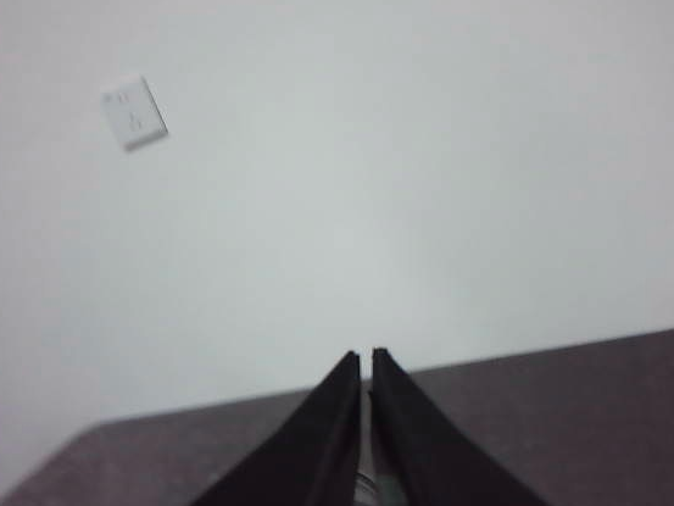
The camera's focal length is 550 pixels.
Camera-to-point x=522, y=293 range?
74.8 centimetres.

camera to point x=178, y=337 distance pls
96.0 centimetres.

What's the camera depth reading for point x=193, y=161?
83.2 centimetres.

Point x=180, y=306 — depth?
93.3 centimetres.

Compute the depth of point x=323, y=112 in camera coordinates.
74.4 centimetres.

